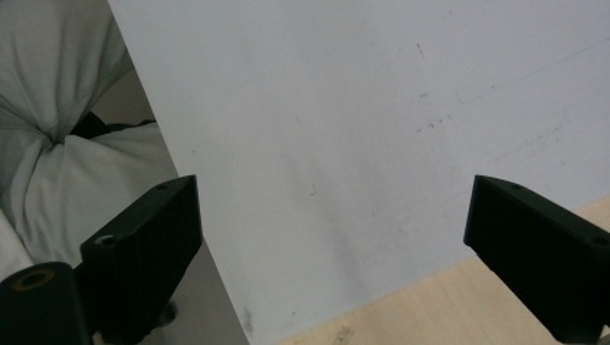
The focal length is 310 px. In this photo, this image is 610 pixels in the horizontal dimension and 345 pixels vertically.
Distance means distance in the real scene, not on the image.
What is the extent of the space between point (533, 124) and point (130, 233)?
32.0 centimetres

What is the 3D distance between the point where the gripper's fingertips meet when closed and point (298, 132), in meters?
0.164

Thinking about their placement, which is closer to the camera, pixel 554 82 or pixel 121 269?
pixel 121 269

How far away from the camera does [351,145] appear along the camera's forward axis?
0.271m

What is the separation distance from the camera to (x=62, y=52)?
413 mm

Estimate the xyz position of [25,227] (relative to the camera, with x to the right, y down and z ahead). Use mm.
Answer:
(-331, 66, 368)

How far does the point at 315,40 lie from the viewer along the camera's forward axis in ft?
0.902

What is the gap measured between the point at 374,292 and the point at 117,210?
1.056ft

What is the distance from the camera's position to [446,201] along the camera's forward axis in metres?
0.269

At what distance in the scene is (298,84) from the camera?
27.3 cm

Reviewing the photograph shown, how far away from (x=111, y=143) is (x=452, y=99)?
16.24 inches

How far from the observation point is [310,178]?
26.9cm

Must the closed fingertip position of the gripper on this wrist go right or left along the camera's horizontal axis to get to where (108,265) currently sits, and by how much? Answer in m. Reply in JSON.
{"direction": "left", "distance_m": 0.047}

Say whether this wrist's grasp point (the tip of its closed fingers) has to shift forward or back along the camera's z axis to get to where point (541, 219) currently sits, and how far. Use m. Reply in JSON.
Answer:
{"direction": "back", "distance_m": 0.040}

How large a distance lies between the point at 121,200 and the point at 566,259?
1.407 feet

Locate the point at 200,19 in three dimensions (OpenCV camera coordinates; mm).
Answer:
(-92, -135, 275)

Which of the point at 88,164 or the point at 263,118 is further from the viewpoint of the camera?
the point at 88,164

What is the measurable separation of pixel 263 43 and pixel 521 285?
0.846 feet

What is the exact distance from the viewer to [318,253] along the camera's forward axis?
0.266 metres

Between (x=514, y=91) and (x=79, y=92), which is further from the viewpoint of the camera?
(x=79, y=92)

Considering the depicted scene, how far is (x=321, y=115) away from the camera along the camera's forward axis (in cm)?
27.2

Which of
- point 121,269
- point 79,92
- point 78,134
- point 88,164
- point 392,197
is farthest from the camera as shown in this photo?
point 78,134

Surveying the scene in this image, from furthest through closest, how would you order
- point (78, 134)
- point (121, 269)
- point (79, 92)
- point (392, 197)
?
1. point (78, 134)
2. point (79, 92)
3. point (392, 197)
4. point (121, 269)

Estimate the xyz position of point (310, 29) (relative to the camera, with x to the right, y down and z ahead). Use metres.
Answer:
(0.005, -0.126, 0.275)

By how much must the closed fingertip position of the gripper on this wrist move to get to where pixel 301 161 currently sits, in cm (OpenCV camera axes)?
(-1.2, -1.5, 15.7)

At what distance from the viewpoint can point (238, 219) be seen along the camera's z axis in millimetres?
267

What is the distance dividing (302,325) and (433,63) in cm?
25.3
